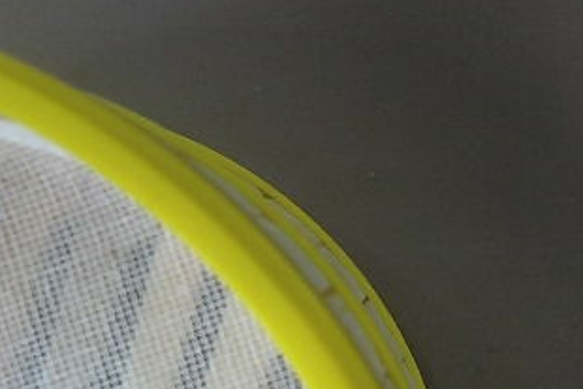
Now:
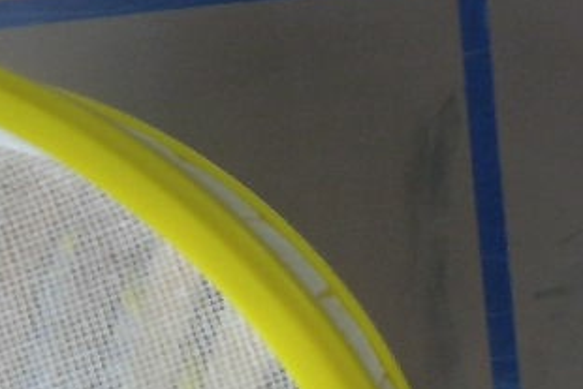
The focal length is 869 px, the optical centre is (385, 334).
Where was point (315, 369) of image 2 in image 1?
moved
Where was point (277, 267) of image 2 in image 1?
moved
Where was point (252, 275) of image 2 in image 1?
moved
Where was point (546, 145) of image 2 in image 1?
out of view
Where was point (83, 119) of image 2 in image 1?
moved
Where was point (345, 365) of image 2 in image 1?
moved
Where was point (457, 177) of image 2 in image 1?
out of view
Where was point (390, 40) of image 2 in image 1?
out of view
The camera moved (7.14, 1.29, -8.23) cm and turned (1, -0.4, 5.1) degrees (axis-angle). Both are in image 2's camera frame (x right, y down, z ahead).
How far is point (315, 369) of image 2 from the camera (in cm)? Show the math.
Match in image 1: it moved, so can't triangulate
Depth by eye ≈ 11.3 cm
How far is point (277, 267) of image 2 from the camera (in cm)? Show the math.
Match in image 1: it moved, so can't triangulate
Depth by eye ≈ 11.5 cm
